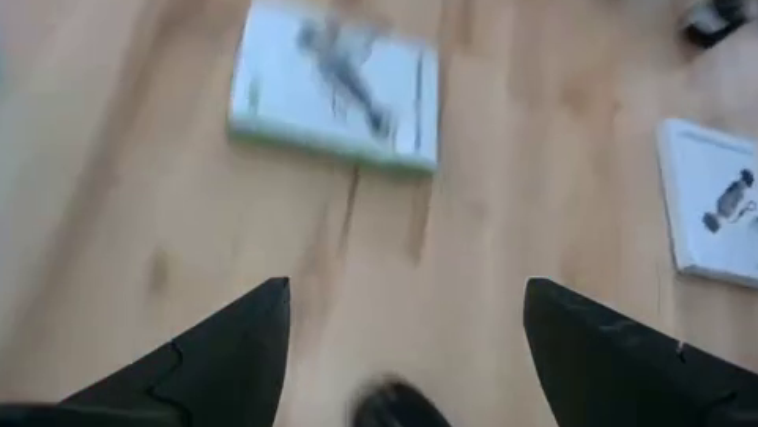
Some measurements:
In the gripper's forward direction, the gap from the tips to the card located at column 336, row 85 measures 7.5 in.
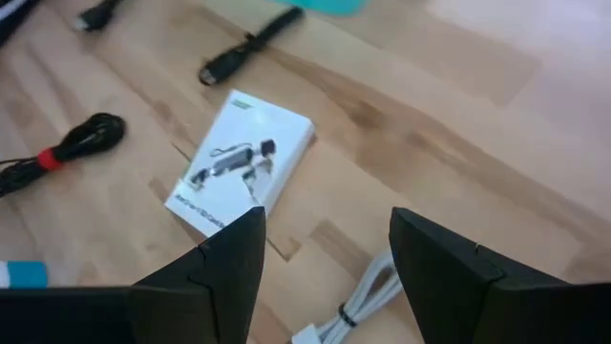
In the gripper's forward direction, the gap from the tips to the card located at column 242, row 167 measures 5.4 in.
